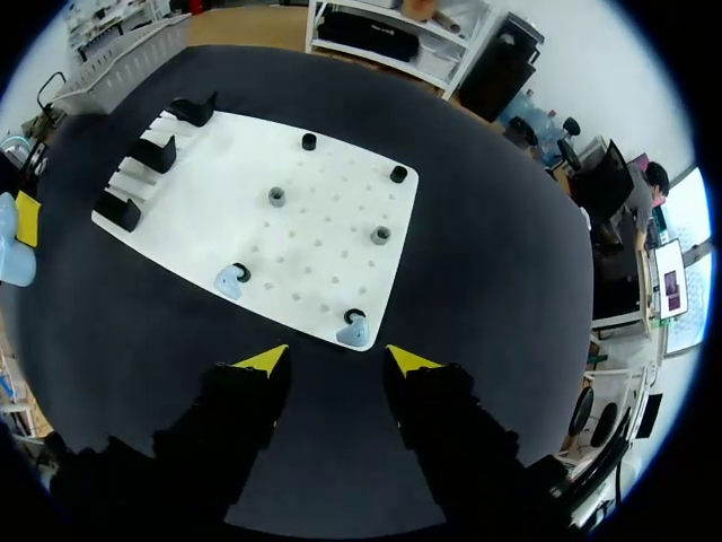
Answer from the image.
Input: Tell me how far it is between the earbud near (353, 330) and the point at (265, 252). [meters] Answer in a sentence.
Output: The vector from the earbud near (353, 330) to the point at (265, 252) has a length of 0.082 m.
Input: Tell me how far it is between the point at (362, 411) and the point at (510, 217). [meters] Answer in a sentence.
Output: The vector from the point at (362, 411) to the point at (510, 217) has a length of 0.244 m.
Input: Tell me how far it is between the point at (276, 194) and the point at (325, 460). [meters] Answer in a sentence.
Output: The vector from the point at (276, 194) to the point at (325, 460) has a length of 0.200 m.
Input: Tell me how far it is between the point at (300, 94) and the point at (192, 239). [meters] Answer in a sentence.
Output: The vector from the point at (300, 94) to the point at (192, 239) has a length of 0.193 m.
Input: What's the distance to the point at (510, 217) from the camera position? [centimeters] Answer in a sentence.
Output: The distance between the lens and the point at (510, 217) is 21.8 cm.
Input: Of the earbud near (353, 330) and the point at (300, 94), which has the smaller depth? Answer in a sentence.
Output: Of the earbud near (353, 330) and the point at (300, 94), the one in front from the camera's view is the earbud near (353, 330).
